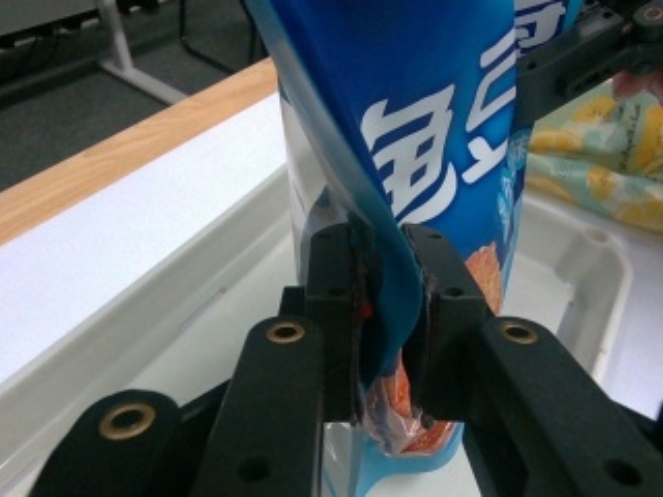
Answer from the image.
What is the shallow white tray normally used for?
holding or carrying things
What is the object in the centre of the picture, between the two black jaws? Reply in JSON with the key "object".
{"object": "blue plastic food packet"}
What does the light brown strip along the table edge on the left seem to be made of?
It seems to be made of wood.
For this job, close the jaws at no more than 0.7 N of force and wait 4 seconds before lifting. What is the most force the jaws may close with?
0.7 N
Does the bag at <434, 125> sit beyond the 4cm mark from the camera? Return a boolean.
True
